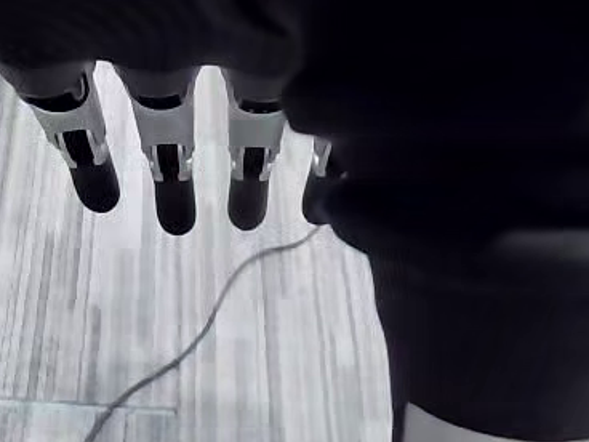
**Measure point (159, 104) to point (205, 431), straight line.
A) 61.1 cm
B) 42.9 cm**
A) 61.1 cm

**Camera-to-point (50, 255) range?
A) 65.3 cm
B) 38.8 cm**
A) 65.3 cm

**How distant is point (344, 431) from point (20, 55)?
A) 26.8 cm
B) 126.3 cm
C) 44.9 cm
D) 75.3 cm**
D) 75.3 cm

